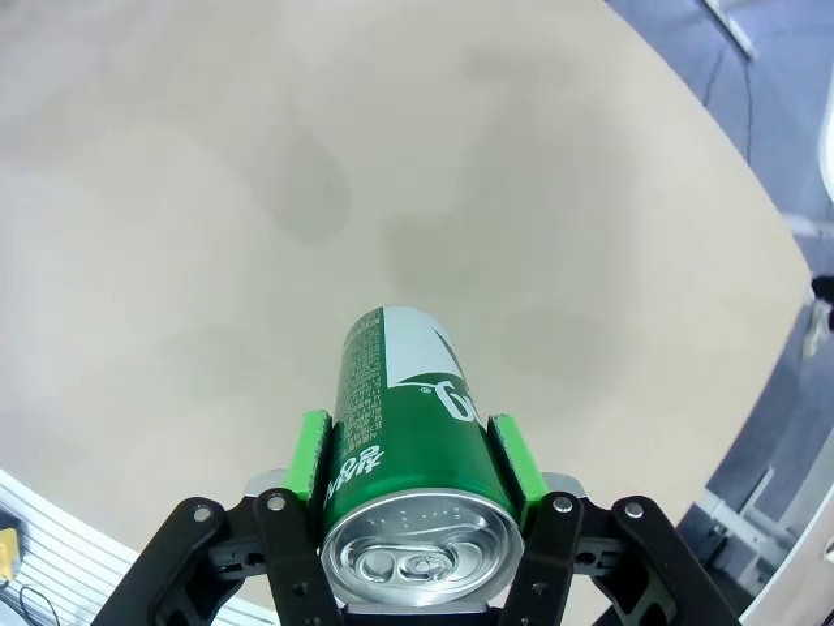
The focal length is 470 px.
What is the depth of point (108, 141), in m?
0.248
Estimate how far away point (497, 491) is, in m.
0.104
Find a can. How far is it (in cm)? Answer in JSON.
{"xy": [421, 528], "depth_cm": 9.9}
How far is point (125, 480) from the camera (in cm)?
29.8
